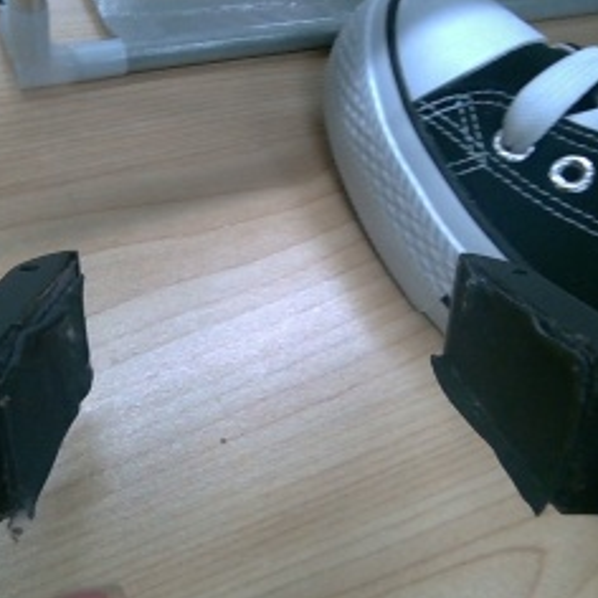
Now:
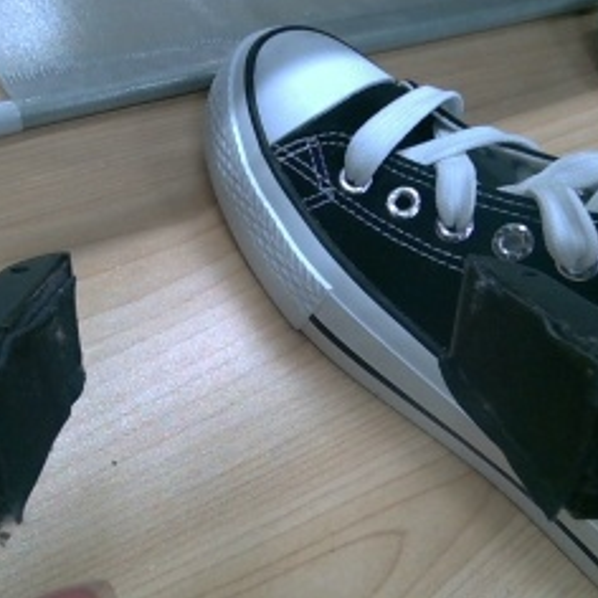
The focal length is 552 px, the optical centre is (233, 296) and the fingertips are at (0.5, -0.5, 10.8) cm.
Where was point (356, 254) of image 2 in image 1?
[510, 229]
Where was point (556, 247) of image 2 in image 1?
out of view
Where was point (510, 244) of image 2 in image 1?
out of view
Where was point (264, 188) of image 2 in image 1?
[404, 149]
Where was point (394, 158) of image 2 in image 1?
[562, 123]
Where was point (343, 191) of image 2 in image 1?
[498, 157]
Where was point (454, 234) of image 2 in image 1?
out of view
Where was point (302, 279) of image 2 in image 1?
[442, 254]
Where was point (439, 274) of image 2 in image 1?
out of view
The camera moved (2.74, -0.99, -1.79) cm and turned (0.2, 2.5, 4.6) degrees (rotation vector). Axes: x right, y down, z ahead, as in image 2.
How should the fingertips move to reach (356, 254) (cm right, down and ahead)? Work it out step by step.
Same point in image 1: (510, 229)
Lens distortion: small
Corrected for the turn = (510, 229) rotated by (-0.2, -2.5, -4.6) degrees = (474, 212)
Parallax in x = 474 − 356 = 118 px
Pixels from centre = 474 − 233 = 241 px
Depth = (focal length × move right − pixels from centre × move ahead) / parallax = (552 × 2.74 − 241 × (-1.79)) / 118 = (1512.48 − (-431.39)) / 118 = 1943.87 / 118 = 16.5 cm
Right of the camera = (x − centre x) × depth / focal length = (356 − 233) × 16.5 / 552 = 3.7 cm
Down from the camera = (y − centre y) × depth / focal length = (254 − 296) × 16.5 / 552 = -1.3 cm
Offset = (right, down, depth) − fingertips = (3.7, -1.3, 16.5) − (0.5, -0.5, 10.8) = (3.2, -0.8, 5.7) cm
Would closing now pinch that exact spot? no
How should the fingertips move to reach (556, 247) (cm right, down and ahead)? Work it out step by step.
Same point in image 1: out of view, so can't triangulate
Depth by eye ≈ 14.4 cm
Right of the camera = (x − centre x) × depth / focal length = (556 − 233) × 14.4 / 552 = 8.4 cm
Down from the camera = (y − centre y) × depth / focal length = (247 − 296) × 14.4 / 552 = -1.3 cm
Offset = (right, down, depth) − fingertips = (8.4, -1.3, 14.4) − (0.5, -0.5, 10.8) = (7.9, -0.8, 3.6) cm
Would closing now pinch that exact spot? no
